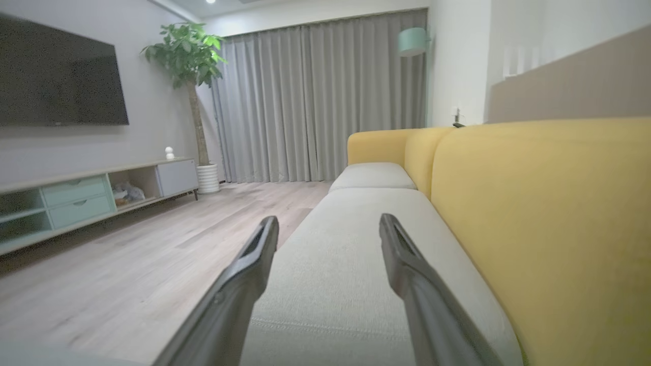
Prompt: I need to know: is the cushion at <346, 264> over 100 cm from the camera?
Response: no

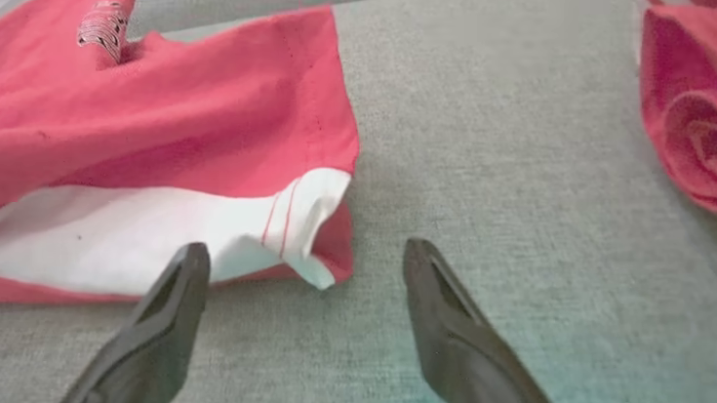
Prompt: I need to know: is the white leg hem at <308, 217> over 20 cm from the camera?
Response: no

